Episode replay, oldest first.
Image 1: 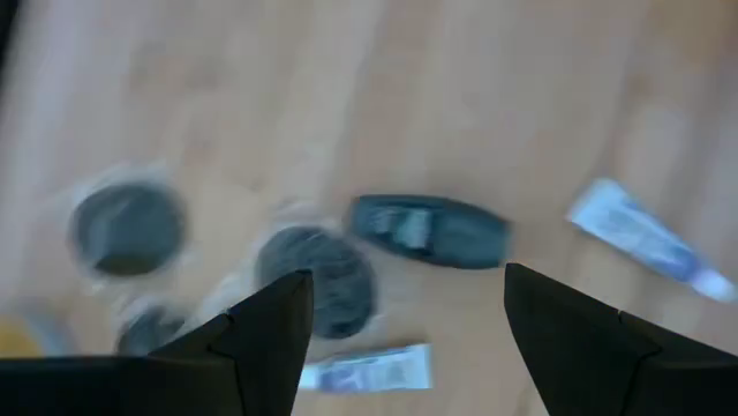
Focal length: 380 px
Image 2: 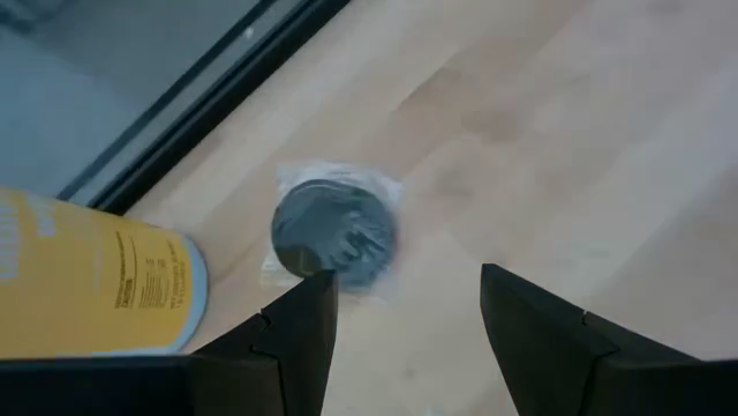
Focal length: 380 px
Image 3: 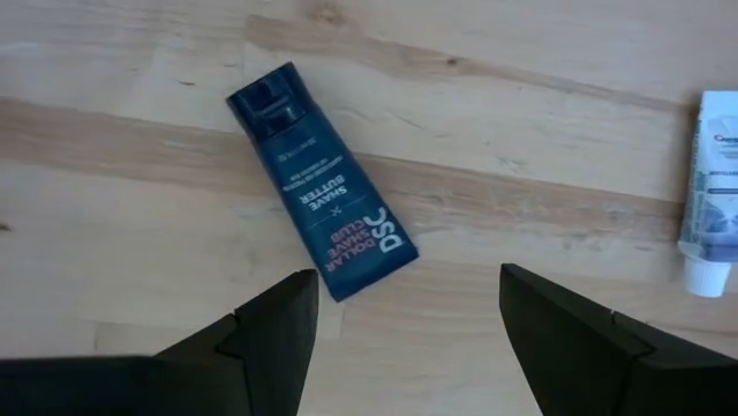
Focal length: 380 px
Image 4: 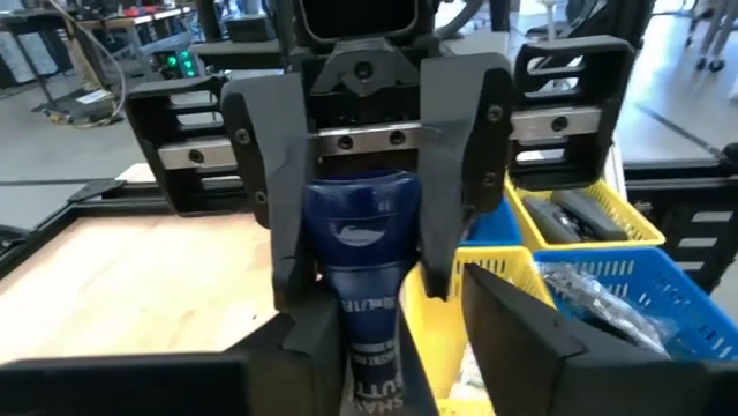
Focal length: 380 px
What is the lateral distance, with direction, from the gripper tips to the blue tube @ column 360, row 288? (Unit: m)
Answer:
0.013m left.
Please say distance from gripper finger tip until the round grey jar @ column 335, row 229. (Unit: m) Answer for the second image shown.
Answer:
0.165m.
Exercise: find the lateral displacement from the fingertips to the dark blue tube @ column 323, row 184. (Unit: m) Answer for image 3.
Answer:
0.030m left.
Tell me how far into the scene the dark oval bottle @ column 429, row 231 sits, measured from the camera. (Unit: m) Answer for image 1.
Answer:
0.241m.
